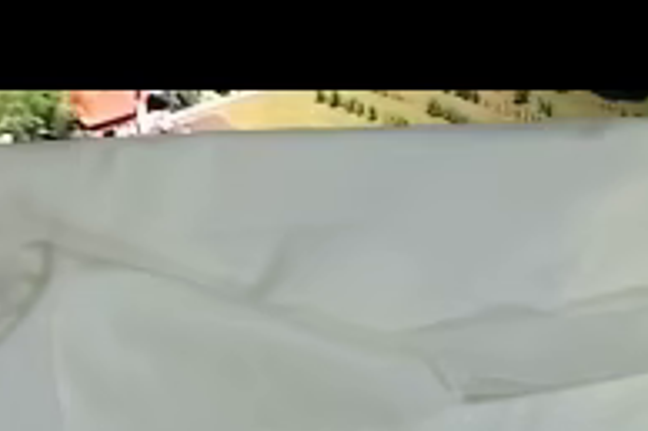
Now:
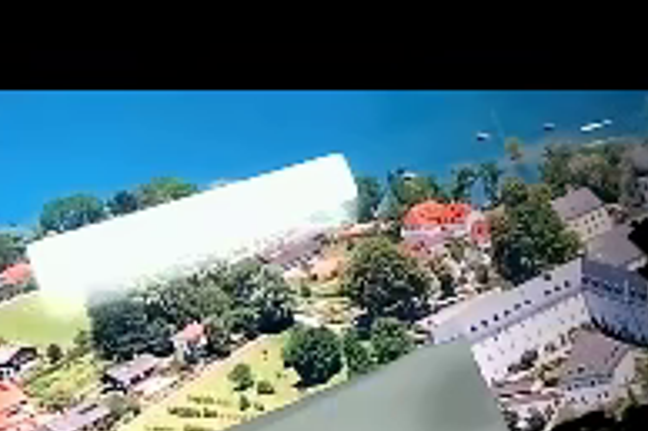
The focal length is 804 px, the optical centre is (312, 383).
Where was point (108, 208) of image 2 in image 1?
out of view
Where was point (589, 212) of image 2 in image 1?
out of view
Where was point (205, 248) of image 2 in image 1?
out of view
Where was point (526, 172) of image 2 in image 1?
out of view
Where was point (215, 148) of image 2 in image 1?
out of view
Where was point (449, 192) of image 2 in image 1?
out of view
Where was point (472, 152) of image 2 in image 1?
out of view
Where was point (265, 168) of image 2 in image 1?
out of view
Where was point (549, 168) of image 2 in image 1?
out of view
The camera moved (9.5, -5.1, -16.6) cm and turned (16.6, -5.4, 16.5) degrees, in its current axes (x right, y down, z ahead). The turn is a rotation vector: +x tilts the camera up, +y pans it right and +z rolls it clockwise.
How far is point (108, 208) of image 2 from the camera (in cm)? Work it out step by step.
Match in image 1: out of view, so can't triangulate
Depth by eye ~ 48.2 cm
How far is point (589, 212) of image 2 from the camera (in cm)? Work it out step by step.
Match in image 1: out of view, so can't triangulate
Depth by eye ~ 57.3 cm
